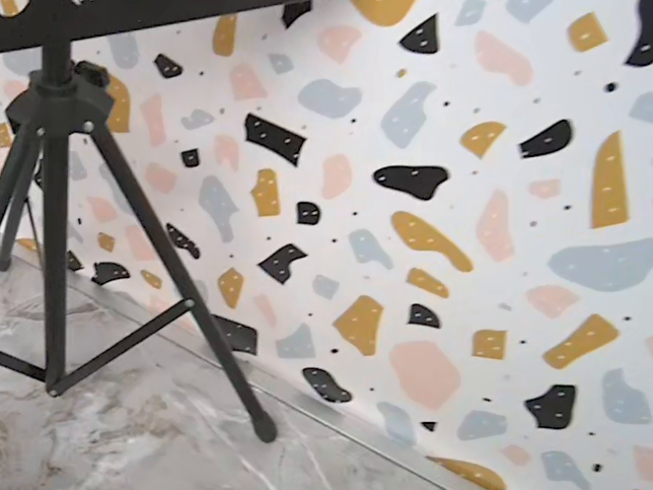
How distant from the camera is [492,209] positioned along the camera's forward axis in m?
0.565

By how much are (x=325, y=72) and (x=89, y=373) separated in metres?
0.301

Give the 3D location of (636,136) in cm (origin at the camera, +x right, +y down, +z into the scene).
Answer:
(16.7, -5.2, 52.1)

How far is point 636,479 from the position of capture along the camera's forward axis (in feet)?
1.998

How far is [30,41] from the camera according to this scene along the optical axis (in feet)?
1.137

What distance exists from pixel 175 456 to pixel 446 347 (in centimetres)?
23.1

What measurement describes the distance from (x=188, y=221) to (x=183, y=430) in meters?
0.188

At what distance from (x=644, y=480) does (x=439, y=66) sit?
32.3 cm

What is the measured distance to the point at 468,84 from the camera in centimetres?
53.8

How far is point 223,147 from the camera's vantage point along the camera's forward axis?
615 millimetres

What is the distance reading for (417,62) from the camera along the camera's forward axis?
541 millimetres

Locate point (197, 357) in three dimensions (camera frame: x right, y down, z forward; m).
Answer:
(-0.120, 0.099, 0.660)

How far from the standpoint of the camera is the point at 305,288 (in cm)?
64.4

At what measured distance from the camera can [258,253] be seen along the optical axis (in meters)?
0.647

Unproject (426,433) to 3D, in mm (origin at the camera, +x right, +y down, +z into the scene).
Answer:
(82, 157, 659)

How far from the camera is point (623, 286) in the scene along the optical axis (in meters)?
0.558

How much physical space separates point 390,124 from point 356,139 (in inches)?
1.03

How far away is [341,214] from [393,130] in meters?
0.074
